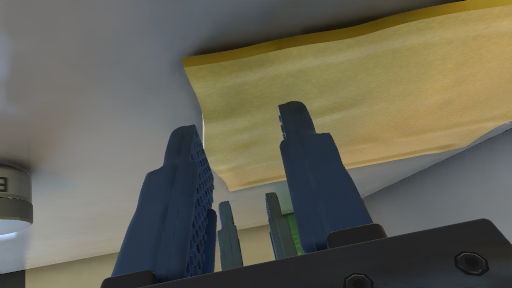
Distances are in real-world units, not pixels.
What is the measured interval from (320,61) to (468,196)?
37.5 cm

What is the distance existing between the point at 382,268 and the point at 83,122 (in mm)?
150

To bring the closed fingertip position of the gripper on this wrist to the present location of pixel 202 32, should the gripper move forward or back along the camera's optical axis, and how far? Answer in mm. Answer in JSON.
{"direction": "back", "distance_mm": 31}

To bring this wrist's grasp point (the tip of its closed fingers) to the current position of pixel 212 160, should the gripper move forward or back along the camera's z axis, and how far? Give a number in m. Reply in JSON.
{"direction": "forward", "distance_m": 0.095}

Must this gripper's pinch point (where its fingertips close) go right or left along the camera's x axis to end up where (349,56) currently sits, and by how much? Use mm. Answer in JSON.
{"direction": "right", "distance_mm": 42}

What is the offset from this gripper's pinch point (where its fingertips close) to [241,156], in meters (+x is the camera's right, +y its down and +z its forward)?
(-0.005, 0.009, 0.098)

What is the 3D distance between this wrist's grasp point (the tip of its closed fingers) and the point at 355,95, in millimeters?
72

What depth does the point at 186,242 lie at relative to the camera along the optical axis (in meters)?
0.093

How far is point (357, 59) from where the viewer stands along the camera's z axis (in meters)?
0.153

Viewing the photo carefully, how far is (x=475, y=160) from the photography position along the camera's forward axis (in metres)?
0.414

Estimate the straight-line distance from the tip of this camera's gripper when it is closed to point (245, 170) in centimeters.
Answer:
14.7

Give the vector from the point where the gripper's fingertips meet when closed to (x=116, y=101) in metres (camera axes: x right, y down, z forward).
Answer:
(-0.054, -0.018, 0.002)

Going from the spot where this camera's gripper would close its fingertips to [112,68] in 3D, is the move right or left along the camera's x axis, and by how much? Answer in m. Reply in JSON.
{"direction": "left", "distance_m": 0.047}

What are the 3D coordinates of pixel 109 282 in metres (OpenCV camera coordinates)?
(-0.033, 0.031, 0.082)

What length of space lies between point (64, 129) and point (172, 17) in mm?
93

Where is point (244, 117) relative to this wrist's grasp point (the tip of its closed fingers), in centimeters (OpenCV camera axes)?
(-0.1, -1.3, 3.2)

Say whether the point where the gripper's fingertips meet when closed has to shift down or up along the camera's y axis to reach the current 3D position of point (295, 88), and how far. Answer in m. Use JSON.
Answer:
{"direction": "up", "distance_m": 0.025}

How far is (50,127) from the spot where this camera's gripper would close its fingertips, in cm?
9.0

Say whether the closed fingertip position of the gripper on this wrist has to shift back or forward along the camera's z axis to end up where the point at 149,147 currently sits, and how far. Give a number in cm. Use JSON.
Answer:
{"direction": "forward", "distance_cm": 6.3}

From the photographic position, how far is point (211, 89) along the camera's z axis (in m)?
0.150
